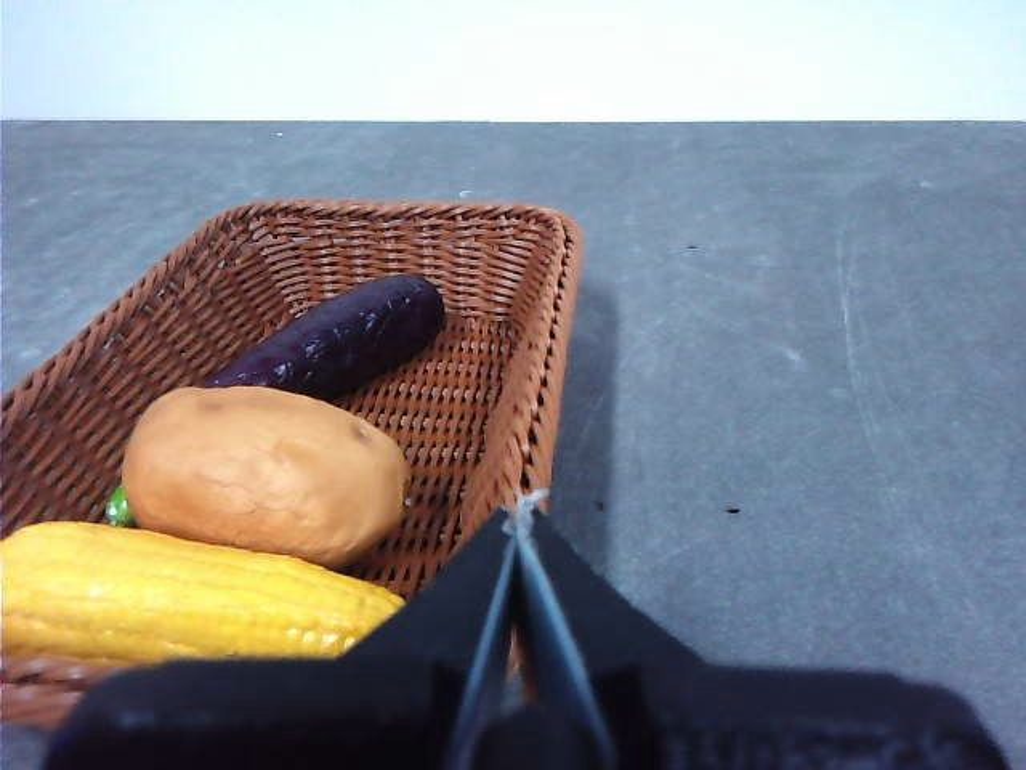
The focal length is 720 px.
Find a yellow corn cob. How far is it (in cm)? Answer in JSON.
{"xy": [93, 592], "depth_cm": 19.5}
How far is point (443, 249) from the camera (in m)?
0.371
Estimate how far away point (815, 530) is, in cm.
28.0
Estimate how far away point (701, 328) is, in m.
0.397
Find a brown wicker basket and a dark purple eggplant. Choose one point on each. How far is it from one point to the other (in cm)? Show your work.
Brown wicker basket: at (472, 409), depth ~ 32.7 cm
Dark purple eggplant: at (369, 329), depth ~ 32.0 cm
Offset in the image plane ~ 5.7 cm
Depth offset = 32.7 - 32.0 = 0.7 cm
Straight-line distance = sqrt(offset in the image plane**2 + depth offset**2) = sqrt(5.7**2 + 0.7**2) = 5.7 cm
